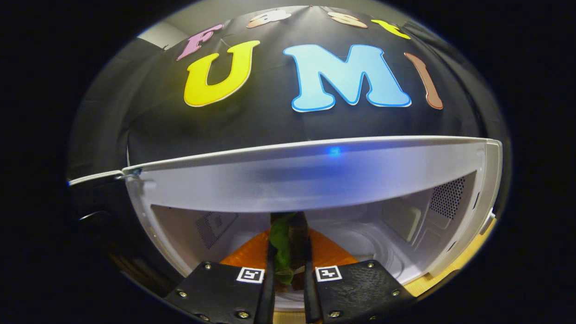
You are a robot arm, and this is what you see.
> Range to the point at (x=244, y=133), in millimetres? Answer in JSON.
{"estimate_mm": 386}
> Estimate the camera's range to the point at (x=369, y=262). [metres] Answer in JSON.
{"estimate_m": 0.062}
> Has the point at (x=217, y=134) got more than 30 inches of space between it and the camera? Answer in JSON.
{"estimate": false}
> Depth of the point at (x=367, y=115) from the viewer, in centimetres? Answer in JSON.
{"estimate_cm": 33.4}
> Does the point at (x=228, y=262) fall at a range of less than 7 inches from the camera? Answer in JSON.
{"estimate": true}
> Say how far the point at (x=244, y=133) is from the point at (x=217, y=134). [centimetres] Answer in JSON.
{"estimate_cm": 8.4}
